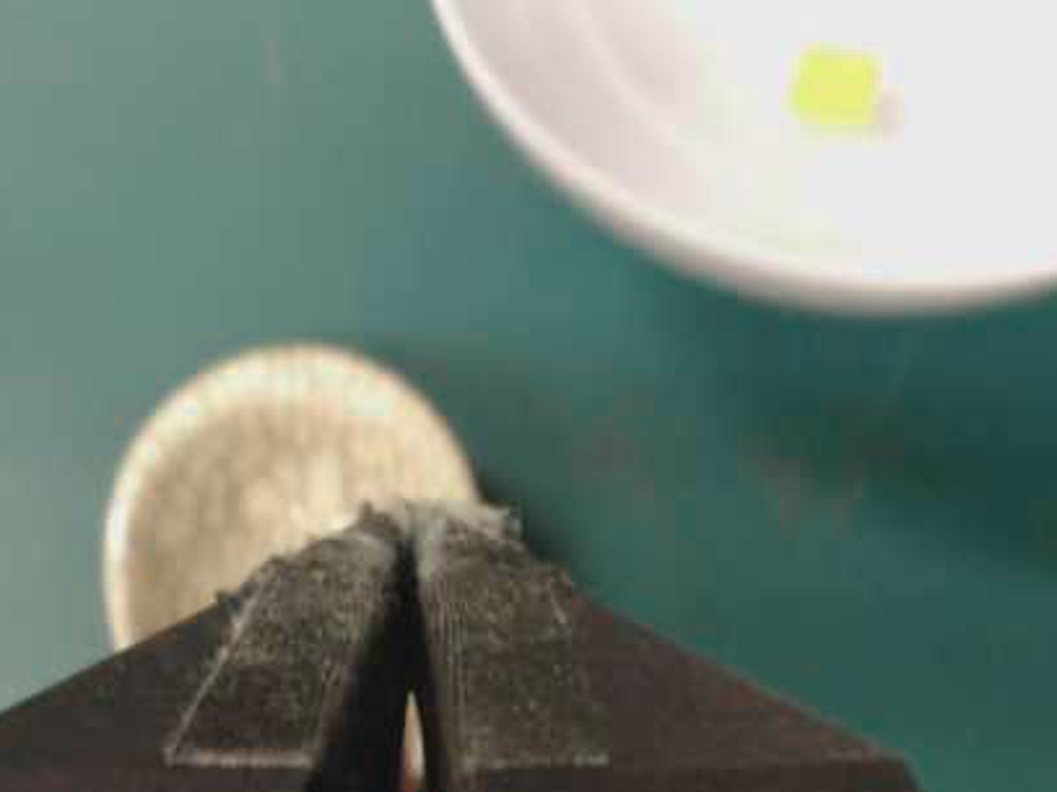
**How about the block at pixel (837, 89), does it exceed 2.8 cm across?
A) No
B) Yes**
A

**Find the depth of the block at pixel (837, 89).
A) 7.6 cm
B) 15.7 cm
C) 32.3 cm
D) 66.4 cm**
C

